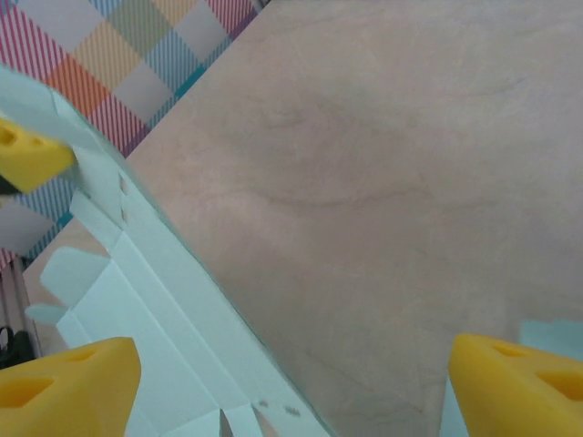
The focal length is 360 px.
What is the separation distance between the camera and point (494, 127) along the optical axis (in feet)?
1.093

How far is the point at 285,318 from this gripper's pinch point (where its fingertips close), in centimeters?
25.0

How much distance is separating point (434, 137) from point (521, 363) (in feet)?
1.066

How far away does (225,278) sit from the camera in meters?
0.397

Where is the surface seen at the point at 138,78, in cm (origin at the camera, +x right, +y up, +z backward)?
(-28.6, 27.2, -68.5)

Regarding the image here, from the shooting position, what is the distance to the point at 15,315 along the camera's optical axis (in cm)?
56.9

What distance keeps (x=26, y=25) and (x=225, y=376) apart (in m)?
0.625

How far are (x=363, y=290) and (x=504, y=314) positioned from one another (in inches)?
4.22

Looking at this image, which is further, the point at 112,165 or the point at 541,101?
the point at 541,101

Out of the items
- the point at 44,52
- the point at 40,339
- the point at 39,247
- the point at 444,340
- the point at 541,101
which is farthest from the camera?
the point at 39,247

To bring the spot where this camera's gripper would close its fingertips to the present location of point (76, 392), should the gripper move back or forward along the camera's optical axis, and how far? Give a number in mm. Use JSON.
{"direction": "back", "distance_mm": 24}

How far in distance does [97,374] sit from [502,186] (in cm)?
32.3

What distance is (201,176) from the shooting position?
0.518 metres

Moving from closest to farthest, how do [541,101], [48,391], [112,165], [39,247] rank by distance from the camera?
1. [48,391]
2. [112,165]
3. [541,101]
4. [39,247]

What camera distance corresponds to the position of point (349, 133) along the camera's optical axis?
1.377 feet

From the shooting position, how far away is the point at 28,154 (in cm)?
19.1

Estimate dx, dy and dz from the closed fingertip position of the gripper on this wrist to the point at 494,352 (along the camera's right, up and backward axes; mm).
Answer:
(43, 6, 16)

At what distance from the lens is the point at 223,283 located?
39.5 cm

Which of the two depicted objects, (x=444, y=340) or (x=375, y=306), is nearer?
(x=444, y=340)

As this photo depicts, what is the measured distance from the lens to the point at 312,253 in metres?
0.358

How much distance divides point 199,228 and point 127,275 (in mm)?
194

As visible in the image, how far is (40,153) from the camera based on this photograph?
0.194 meters

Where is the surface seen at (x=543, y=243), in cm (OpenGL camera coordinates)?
(19.1, -1.8, -26.4)

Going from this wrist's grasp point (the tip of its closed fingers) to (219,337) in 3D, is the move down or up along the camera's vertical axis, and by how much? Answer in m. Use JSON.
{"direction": "down", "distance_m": 0.034}

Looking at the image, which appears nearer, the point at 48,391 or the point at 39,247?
the point at 48,391

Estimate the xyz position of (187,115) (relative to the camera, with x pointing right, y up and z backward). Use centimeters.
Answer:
(-17.8, 18.6, -63.6)

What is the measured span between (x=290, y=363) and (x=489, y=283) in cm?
17.4
